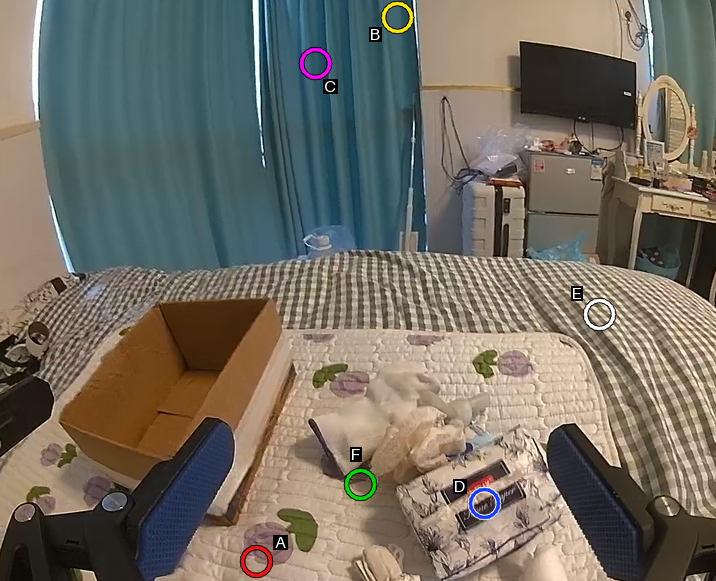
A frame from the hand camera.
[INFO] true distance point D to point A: 7.4 inches
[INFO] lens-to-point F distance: 12.2 inches
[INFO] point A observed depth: 9.4 inches
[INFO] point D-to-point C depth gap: 68.7 inches
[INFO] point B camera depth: 70.0 inches
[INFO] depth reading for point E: 18.1 inches
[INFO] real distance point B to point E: 83.1 inches
